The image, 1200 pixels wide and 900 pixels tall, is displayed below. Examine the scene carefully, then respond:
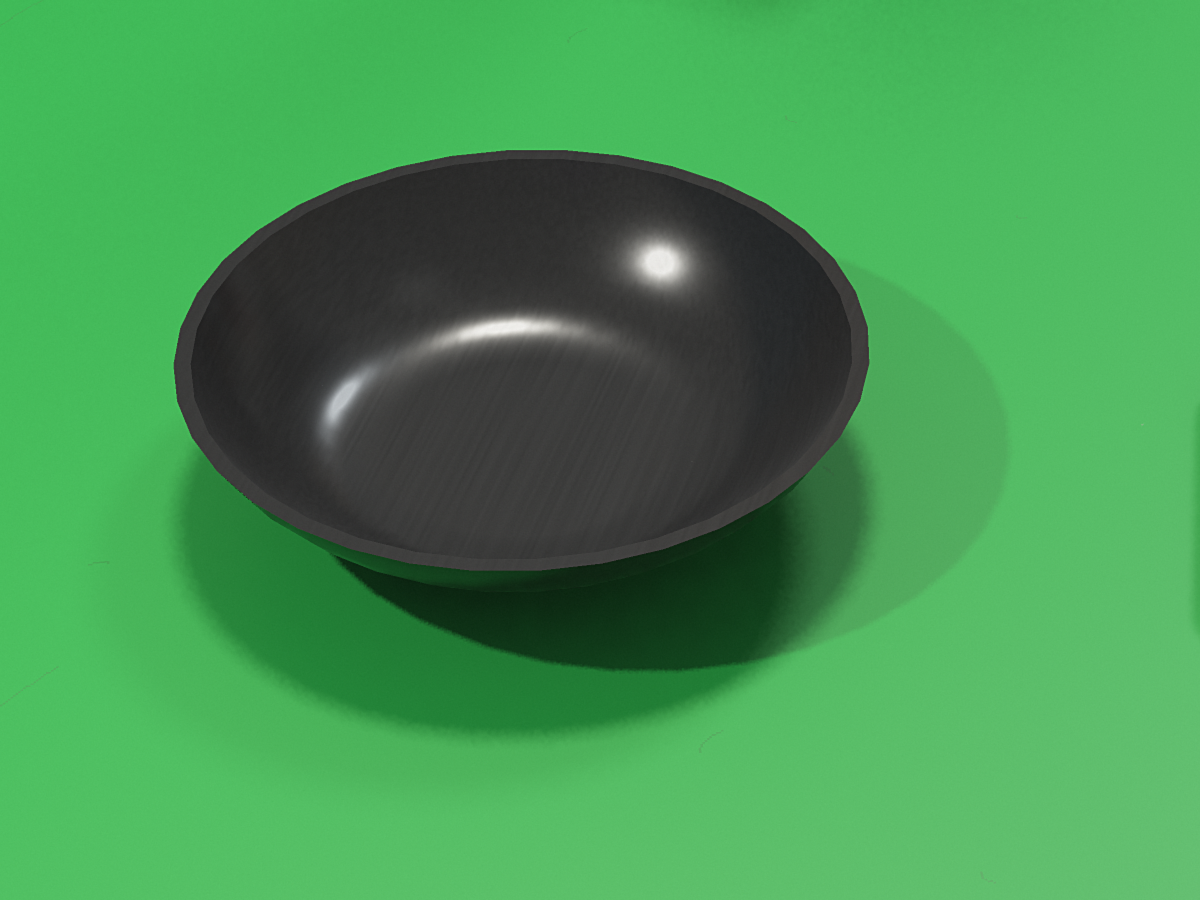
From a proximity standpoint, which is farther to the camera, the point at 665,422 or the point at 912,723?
the point at 665,422

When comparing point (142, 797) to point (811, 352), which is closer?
point (142, 797)

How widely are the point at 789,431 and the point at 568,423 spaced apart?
4.3 centimetres

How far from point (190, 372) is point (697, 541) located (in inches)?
3.84

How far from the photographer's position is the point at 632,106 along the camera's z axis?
2.578ft

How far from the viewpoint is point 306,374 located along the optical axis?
704mm

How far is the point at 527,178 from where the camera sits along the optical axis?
726mm

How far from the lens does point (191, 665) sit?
65.8cm

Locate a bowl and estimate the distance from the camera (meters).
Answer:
(521, 367), 0.713 meters

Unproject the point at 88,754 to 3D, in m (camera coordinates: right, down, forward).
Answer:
(-0.084, 0.050, 0.641)

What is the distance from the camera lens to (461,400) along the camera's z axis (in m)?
0.706

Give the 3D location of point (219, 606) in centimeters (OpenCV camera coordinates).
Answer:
(-6.5, 2.7, 66.9)

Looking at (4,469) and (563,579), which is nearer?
(563,579)

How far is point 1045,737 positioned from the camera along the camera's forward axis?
639 mm

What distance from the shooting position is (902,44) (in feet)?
2.629

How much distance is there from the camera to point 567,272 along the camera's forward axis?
72.5 centimetres

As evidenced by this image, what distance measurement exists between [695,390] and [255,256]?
0.271 ft

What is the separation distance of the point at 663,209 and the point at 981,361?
6.5 centimetres
